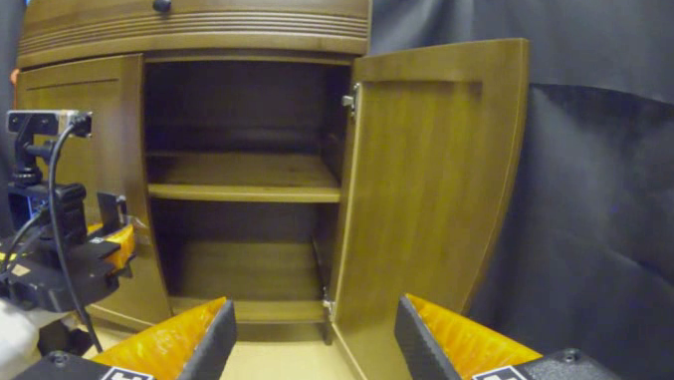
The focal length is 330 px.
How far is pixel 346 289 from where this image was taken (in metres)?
0.491

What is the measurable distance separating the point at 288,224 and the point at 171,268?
0.355 meters

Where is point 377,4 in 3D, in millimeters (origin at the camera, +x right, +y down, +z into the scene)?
(148, -689, 875)

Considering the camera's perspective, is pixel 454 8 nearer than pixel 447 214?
No

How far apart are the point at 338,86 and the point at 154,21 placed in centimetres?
33.0

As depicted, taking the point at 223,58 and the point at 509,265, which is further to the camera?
the point at 509,265

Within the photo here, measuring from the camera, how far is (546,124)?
29.22 inches

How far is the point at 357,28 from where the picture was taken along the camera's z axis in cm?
39.0

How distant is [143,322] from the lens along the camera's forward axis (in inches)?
18.64

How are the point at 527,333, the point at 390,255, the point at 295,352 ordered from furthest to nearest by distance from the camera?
the point at 527,333 > the point at 295,352 > the point at 390,255

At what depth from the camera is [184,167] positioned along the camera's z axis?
0.562 meters

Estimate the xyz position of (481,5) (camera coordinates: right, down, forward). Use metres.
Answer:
(0.548, -0.752, 0.888)

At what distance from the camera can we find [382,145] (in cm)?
35.8

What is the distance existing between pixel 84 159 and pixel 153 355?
42.4 centimetres

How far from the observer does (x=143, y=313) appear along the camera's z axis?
0.467 metres

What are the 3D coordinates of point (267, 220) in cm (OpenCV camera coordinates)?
(-19.6, 10.0, 87.4)

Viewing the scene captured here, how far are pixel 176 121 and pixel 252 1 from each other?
0.495 metres

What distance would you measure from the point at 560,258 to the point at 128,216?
0.996 metres

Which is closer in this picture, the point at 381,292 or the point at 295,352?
the point at 381,292

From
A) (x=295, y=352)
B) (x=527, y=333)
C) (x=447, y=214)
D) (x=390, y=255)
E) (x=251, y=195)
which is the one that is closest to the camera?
(x=447, y=214)

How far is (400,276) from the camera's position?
324mm

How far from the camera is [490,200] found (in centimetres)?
19.8

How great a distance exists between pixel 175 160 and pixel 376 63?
486 millimetres
